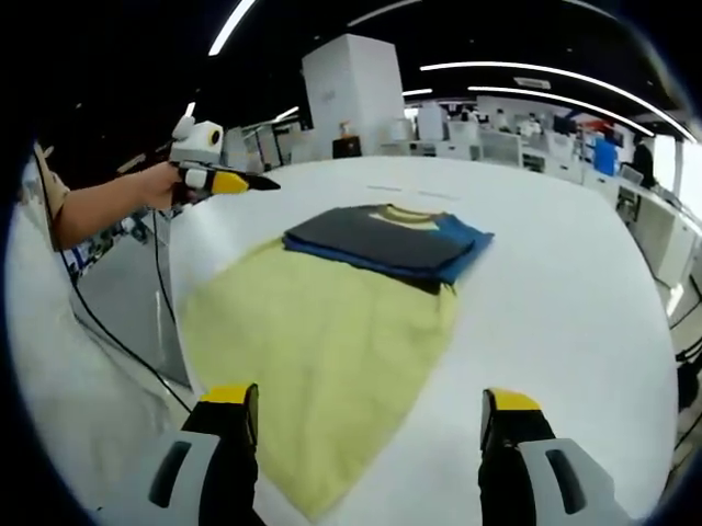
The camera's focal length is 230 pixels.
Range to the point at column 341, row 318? 22.0 centimeters
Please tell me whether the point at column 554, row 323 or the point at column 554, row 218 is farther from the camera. the point at column 554, row 218
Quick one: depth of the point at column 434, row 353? 17.1 centimeters
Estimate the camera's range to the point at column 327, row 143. 288.4 centimeters
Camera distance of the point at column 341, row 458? 11.4 centimeters
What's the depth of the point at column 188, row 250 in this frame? 50.2 centimeters
